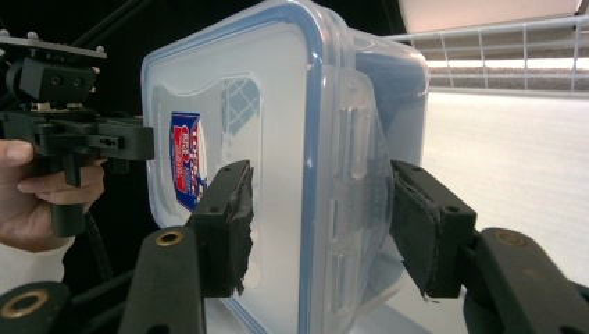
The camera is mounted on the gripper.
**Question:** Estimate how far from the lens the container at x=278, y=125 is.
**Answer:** About 9.1 cm.

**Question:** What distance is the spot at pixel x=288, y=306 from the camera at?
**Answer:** About 9.4 cm.

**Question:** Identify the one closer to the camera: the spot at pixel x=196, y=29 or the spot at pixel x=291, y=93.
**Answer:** The spot at pixel x=291, y=93.

